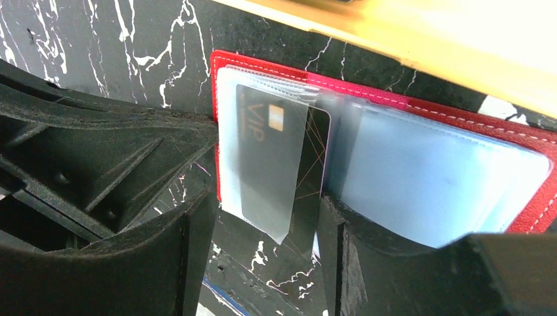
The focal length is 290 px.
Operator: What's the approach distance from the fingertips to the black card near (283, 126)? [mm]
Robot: 13 millimeters
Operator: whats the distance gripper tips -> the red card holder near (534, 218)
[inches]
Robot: 4.3 inches
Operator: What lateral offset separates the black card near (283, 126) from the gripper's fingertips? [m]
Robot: right 0.010 meters
